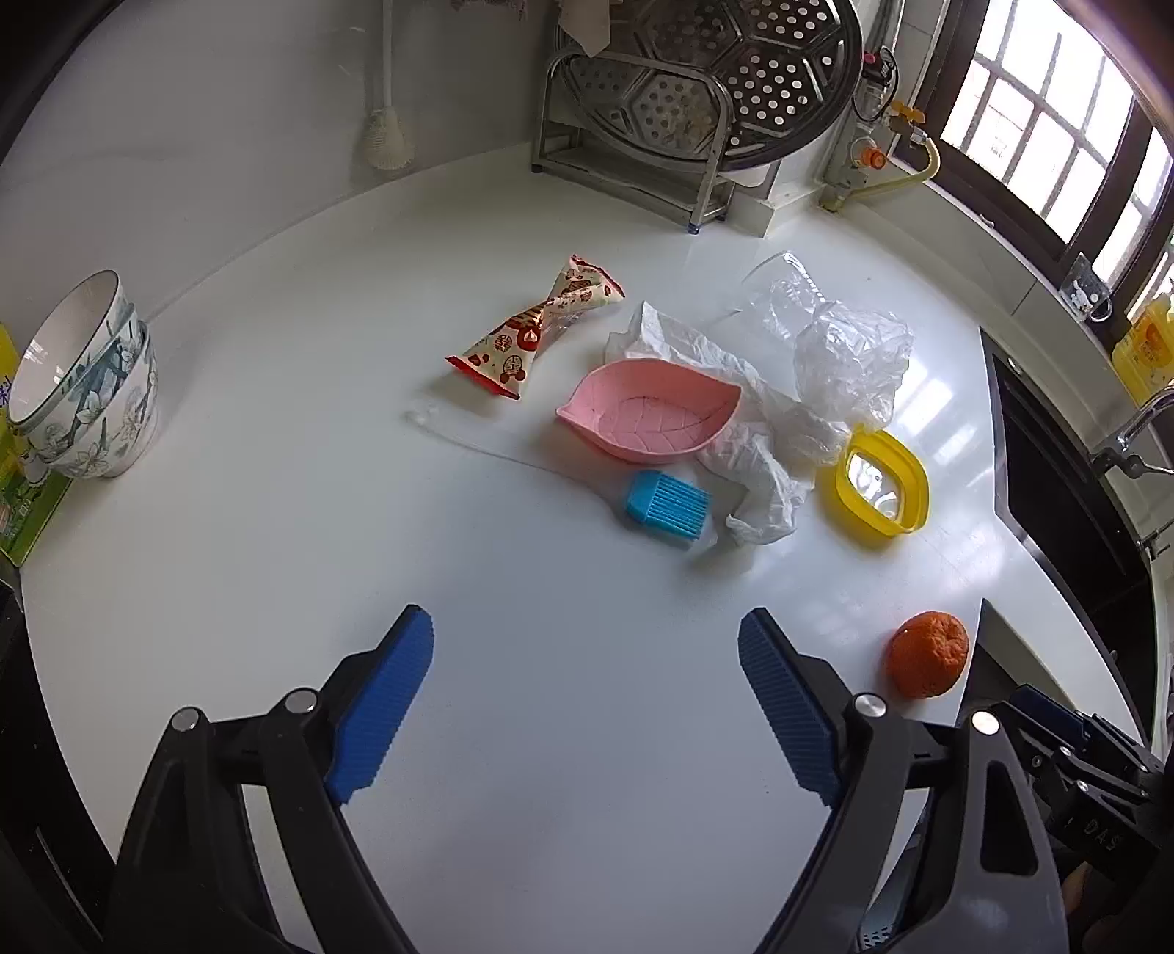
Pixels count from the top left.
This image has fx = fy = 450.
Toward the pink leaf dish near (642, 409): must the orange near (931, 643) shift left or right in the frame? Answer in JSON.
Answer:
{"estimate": "left"}
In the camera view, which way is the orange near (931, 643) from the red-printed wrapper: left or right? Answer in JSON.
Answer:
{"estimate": "right"}
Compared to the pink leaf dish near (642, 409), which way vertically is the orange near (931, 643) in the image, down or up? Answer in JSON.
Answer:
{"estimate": "down"}
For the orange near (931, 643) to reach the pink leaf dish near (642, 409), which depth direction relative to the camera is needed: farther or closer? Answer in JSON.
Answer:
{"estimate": "farther"}
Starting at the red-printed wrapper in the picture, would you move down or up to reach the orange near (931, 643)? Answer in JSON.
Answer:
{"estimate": "down"}
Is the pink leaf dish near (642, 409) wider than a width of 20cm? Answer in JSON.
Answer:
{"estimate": false}
